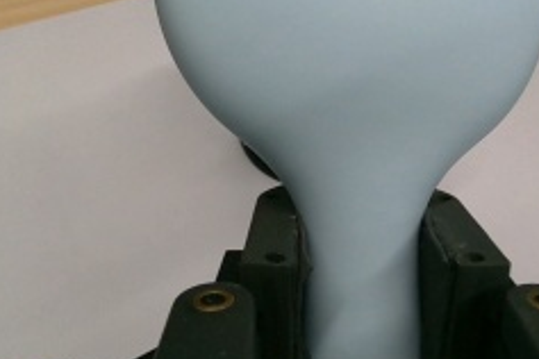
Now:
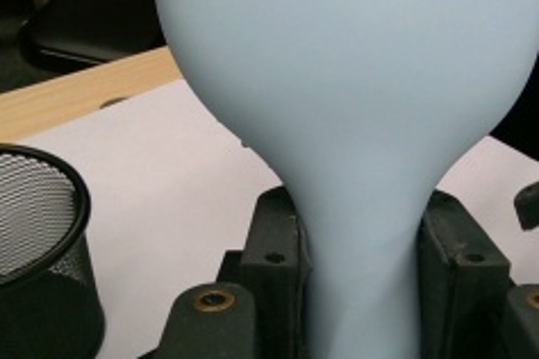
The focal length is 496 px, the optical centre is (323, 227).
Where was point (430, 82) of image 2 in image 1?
moved
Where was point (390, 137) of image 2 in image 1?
moved
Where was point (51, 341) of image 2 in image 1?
hidden
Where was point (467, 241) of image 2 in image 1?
on the gripper
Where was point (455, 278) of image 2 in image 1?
on the gripper
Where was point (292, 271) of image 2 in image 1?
on the gripper
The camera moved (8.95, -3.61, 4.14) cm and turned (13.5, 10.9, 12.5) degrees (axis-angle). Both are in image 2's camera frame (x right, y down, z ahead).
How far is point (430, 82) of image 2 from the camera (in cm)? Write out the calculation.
In image 1: it moved, so can't triangulate
Depth ≈ 7.7 cm
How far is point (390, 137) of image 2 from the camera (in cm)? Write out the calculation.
In image 1: it moved, so can't triangulate
Depth ≈ 8.1 cm
